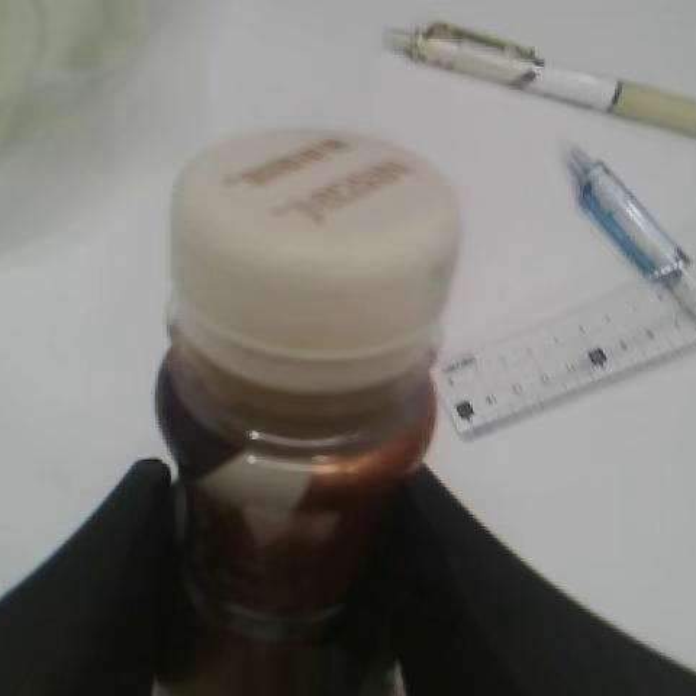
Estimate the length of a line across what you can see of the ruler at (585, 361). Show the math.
True span ≈ 2.8 cm
Edge pixels: (567, 314), (596, 388)
Span in pixels = sqrt((596 - 567)^2 + (388 - 314)^2) = 79 px
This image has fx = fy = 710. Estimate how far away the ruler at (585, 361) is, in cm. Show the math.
Depth = focal length * true span / span in pixels = 710 * 2.8 / 79 = 25.2 cm
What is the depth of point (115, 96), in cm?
30.1
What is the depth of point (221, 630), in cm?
9.2
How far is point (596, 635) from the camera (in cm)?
7.1
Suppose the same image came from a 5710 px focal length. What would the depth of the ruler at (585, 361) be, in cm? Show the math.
Depth = focal length * true span / span in pixels = 5710 * 2.8 / 79 = 202.4 cm
